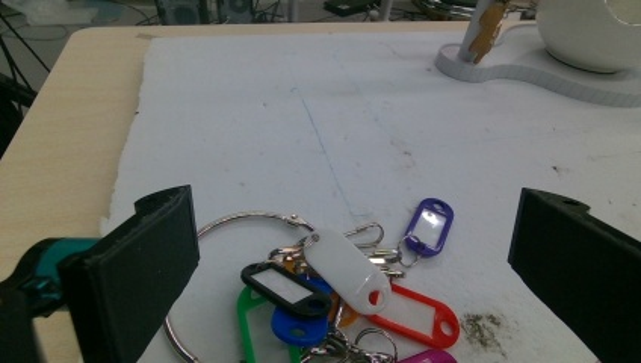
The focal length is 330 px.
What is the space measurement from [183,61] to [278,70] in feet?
0.301

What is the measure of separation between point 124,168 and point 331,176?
0.443ft

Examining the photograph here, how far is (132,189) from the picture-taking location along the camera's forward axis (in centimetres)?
20.0

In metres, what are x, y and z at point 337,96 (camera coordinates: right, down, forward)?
(0.015, -0.076, 0.292)

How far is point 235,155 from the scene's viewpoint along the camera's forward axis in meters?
0.229

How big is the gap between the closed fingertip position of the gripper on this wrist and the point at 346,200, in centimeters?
9.5

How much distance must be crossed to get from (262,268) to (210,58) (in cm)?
24.3

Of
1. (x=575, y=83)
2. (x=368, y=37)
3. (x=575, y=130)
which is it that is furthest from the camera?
(x=368, y=37)

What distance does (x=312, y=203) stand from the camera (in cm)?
20.5

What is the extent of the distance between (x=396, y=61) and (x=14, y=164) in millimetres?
342

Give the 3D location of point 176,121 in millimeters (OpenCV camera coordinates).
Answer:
(-110, -46, 249)

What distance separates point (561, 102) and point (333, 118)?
0.234 meters

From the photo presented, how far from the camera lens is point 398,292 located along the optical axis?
0.166 meters

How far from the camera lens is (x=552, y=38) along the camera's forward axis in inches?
13.24

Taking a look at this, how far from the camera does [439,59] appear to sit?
13.55 inches

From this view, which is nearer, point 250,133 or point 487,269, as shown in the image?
point 487,269

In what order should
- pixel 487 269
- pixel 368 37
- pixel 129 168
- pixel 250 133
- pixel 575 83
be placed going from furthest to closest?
pixel 368 37 > pixel 575 83 > pixel 250 133 > pixel 129 168 > pixel 487 269

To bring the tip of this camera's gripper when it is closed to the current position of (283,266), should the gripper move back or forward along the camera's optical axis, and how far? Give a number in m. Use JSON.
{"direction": "forward", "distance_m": 0.047}

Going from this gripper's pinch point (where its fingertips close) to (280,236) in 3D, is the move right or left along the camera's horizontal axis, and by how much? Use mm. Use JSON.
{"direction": "left", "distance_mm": 32}

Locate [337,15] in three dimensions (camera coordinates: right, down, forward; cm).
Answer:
(11.1, -107.4, 211.9)

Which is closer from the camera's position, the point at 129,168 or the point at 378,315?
the point at 378,315

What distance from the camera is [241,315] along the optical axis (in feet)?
0.485

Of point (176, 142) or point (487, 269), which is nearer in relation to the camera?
point (487, 269)

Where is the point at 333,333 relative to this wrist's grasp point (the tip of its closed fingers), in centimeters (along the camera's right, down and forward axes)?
(-0.4, 5.6, 2.3)

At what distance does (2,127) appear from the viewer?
856 millimetres

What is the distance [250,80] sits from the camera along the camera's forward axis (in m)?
0.297

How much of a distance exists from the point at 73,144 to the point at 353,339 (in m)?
0.250
